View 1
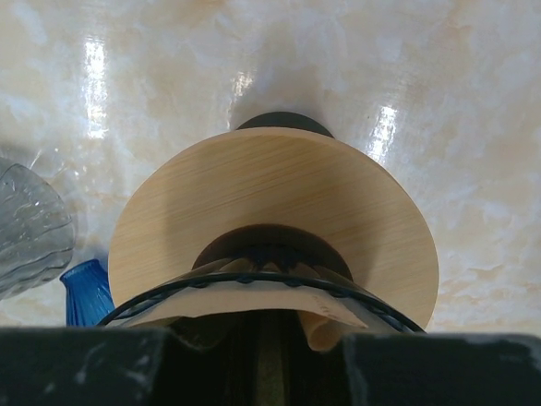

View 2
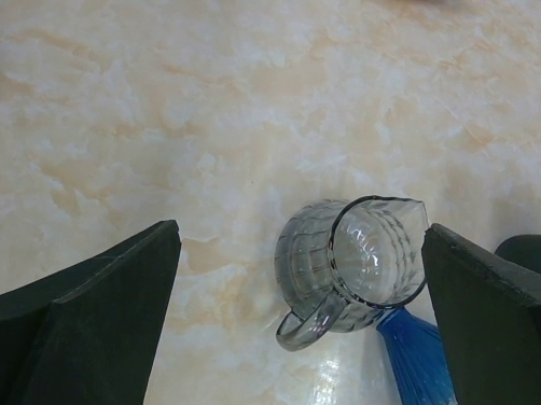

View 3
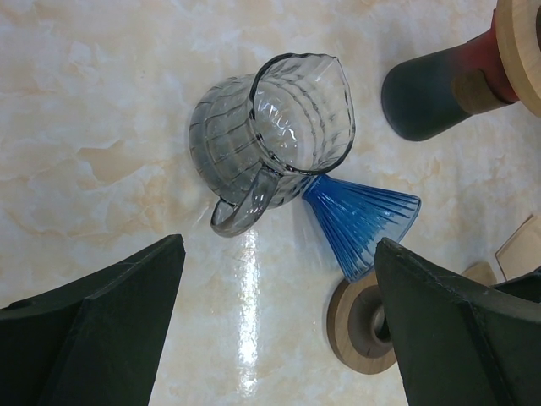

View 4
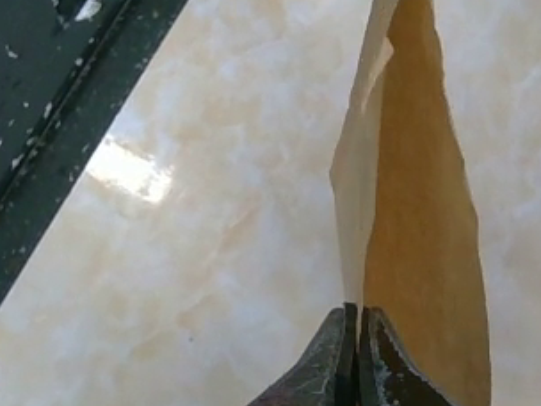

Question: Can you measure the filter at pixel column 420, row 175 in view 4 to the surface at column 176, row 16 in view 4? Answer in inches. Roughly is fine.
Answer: 7 inches

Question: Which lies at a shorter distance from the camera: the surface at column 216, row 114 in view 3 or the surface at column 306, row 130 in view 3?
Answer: the surface at column 216, row 114 in view 3

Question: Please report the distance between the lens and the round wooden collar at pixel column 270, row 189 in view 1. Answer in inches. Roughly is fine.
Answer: 5 inches

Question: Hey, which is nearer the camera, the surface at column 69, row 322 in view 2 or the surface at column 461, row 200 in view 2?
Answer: the surface at column 69, row 322 in view 2

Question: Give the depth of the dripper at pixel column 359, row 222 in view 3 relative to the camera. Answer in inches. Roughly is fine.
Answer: 11 inches

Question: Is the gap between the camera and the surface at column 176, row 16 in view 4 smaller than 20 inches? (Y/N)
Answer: Y

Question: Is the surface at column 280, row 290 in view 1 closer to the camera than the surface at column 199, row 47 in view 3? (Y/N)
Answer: Y

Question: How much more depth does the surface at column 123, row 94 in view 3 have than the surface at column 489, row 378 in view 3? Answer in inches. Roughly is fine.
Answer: 7 inches

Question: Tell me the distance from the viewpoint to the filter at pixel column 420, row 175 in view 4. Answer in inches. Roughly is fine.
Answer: 6 inches

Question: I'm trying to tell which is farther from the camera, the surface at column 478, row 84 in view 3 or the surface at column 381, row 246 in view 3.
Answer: the surface at column 478, row 84 in view 3

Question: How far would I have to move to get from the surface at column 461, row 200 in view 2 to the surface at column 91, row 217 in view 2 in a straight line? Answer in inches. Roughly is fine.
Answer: 14 inches

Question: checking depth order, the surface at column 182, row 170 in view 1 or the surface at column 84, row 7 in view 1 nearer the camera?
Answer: the surface at column 182, row 170 in view 1

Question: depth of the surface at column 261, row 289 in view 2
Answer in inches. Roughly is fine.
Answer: 14 inches

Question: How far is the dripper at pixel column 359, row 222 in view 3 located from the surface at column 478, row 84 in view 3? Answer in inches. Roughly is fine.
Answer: 6 inches

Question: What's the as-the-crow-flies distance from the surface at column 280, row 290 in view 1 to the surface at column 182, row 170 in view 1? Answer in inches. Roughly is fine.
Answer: 2 inches

